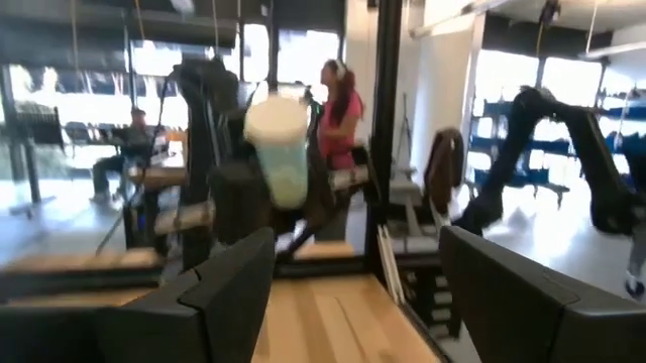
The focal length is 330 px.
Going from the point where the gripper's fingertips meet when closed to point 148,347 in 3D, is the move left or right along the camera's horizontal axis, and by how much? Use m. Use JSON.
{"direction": "left", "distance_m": 0.034}

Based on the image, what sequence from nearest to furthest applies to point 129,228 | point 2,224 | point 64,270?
point 64,270, point 129,228, point 2,224

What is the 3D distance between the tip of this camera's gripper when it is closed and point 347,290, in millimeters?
564

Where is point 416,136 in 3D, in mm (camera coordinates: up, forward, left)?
(618, 4196, -1154)

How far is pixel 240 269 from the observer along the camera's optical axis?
0.246ft

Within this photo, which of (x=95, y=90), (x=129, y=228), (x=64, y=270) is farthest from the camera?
(x=95, y=90)

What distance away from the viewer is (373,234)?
69.6cm

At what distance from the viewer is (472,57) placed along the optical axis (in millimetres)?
3941

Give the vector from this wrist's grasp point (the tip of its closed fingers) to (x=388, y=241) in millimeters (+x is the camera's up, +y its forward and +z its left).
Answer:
(-99, 573, -118)

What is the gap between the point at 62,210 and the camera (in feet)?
11.487

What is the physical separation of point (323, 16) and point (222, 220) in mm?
3997

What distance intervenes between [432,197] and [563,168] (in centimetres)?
296.4

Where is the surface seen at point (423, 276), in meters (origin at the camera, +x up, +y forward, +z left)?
(-0.209, 0.742, -0.220)

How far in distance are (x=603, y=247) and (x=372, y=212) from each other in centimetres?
392.0

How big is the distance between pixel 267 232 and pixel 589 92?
598.7cm

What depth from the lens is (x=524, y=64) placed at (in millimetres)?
4460

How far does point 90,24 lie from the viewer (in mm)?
3407

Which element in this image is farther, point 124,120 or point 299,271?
point 124,120

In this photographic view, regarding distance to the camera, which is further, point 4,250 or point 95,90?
point 95,90

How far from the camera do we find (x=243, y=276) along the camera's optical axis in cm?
7.7

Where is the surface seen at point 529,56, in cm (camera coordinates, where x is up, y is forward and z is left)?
(175.7, 444.7, -278.8)

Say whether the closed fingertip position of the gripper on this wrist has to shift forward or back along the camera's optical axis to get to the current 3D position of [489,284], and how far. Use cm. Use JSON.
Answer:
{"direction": "back", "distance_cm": 3.1}

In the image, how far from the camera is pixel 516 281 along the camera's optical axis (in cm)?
6.9

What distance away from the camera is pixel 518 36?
14.417 feet

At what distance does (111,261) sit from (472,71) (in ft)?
14.084

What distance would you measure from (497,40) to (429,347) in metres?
4.937

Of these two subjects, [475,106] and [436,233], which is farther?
[475,106]
